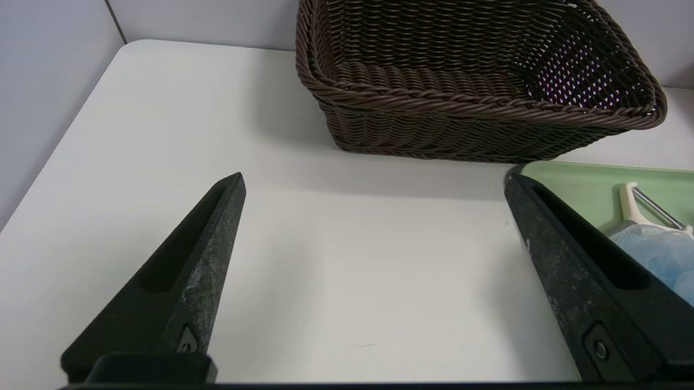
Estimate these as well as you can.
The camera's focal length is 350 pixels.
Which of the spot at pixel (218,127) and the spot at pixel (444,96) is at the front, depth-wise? The spot at pixel (444,96)
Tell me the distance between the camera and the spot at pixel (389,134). 307 mm
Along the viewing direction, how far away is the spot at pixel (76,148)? 317 mm
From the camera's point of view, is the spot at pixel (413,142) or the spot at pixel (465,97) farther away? The spot at pixel (413,142)
